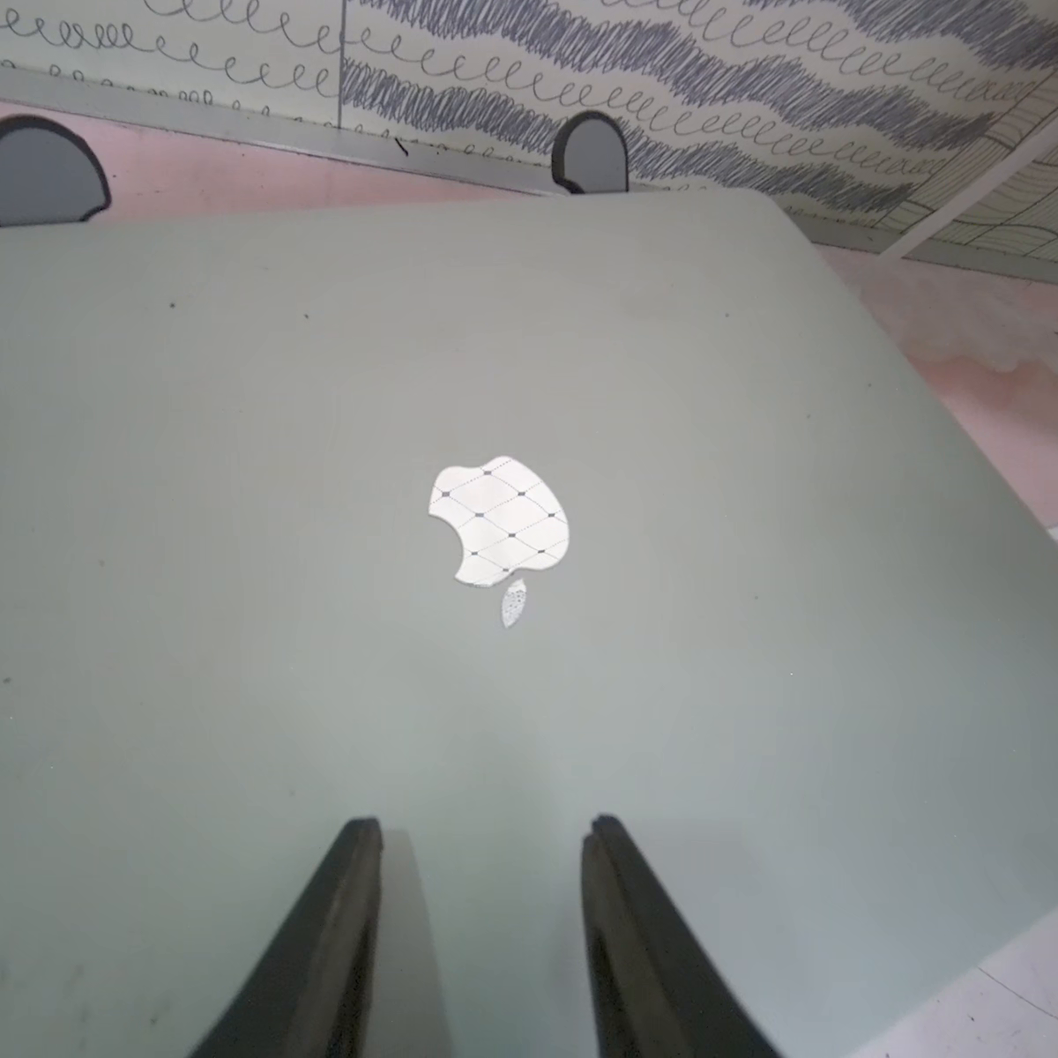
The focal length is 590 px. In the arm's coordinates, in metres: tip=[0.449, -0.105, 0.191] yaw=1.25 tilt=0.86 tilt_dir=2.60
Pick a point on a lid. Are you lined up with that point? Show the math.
Lid: at (289, 459)
Where the gripper would land if it went straight down: (470, 843)
Gap right in the picture: about -0.039 m
Gap up in the picture: about 0.072 m
Picture right, in the arm's axes = (cos(yaw), sin(yaw)) = (cos(1.25), sin(1.25)) = (0.315, 0.949)
Picture up, in the arm's axes = (-sin(yaw), cos(yaw)) = (-0.949, 0.315)
Move = gap right * picture right + gap up * picture up = -0.039 * (0.315, 0.949) + 0.072 * (-0.949, 0.315) = (-0.081, -0.014) m
Goal = tip + move = (0.449, -0.105) + (-0.081, -0.014) = (0.368, -0.119) m
Length of the move = sqrt((-0.081)^2 + (-0.014)^2) = 0.082 m
Lined up (within 0.02 m)? 0.082 >= 0.02, so no
